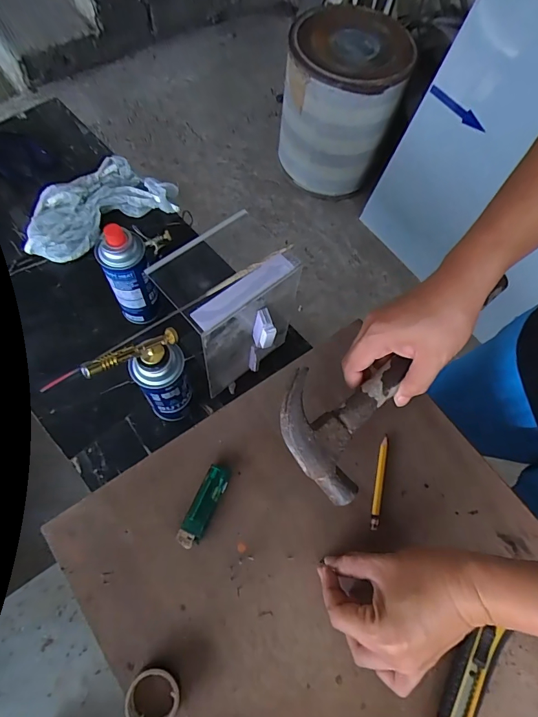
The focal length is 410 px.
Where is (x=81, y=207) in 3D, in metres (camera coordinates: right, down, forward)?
(-0.337, -0.272, 0.733)

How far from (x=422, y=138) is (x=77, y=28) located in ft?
5.077

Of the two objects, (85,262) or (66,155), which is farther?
(66,155)

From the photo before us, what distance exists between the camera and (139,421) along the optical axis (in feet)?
2.094

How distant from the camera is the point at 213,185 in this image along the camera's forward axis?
1529 millimetres

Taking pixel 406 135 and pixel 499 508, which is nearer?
pixel 499 508

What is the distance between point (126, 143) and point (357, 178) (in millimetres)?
897

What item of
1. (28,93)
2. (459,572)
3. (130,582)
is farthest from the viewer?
(28,93)

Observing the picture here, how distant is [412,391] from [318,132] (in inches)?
48.70

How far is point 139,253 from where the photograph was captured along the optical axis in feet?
1.886

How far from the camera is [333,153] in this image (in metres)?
1.373

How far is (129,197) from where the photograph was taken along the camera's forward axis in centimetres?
77.2

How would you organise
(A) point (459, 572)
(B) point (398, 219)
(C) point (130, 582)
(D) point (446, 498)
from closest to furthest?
(A) point (459, 572)
(C) point (130, 582)
(D) point (446, 498)
(B) point (398, 219)

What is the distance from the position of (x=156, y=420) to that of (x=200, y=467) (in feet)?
0.768

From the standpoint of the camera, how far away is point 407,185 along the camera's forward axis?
4.538 ft

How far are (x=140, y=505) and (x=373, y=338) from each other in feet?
0.924

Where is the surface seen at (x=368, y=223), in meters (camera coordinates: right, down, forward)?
(0.359, -0.487, 1.470)

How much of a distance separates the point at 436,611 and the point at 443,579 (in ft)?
0.079

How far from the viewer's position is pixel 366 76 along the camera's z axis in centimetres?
121.7

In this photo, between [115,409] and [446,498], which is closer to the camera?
[446,498]

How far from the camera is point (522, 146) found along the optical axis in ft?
4.417

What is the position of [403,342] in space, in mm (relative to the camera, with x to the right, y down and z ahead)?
(121, -14, 368)

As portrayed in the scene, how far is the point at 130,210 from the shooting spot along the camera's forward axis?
2.553ft
